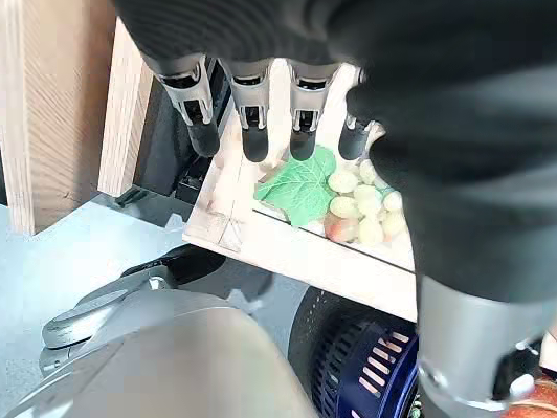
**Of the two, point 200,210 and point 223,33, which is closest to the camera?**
Point 223,33

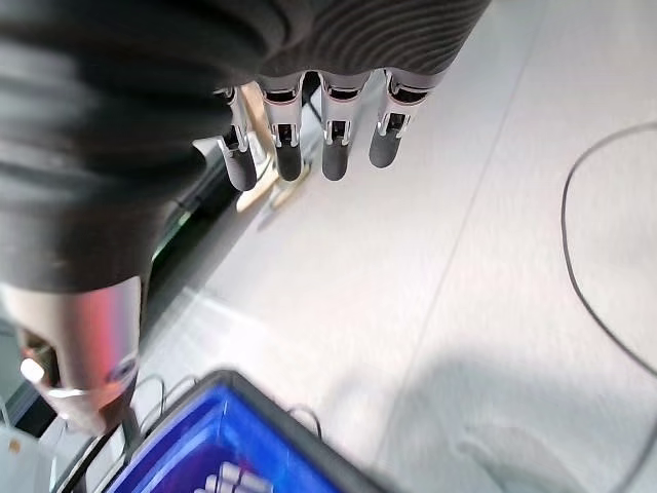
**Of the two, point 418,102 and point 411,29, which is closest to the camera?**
Point 411,29

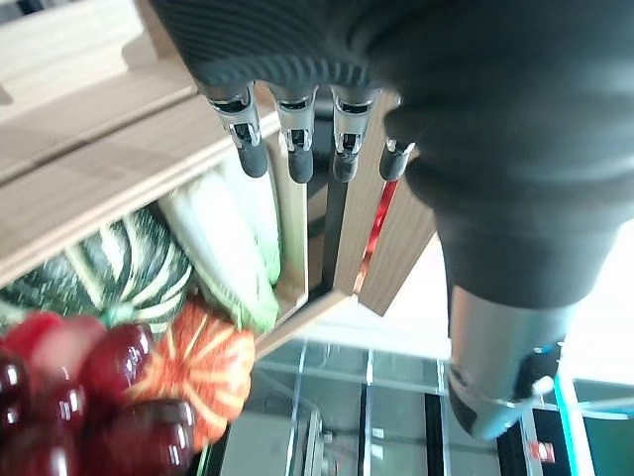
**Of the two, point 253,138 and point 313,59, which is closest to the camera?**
Point 313,59

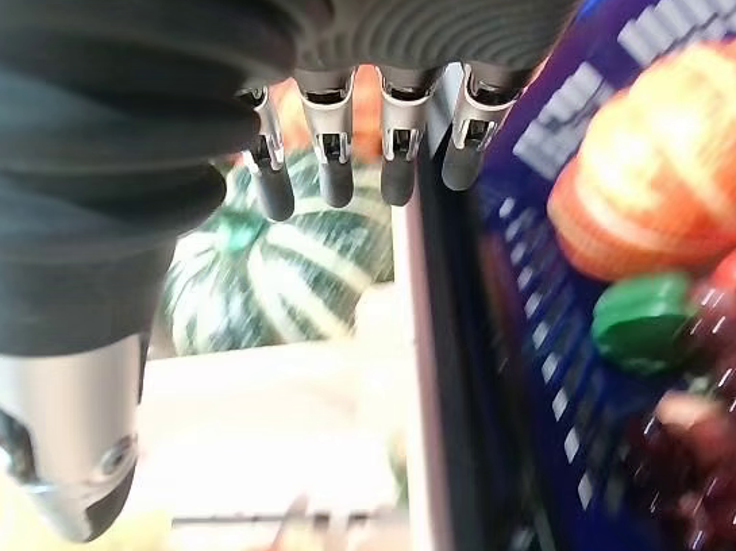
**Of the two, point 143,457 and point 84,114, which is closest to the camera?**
Point 84,114

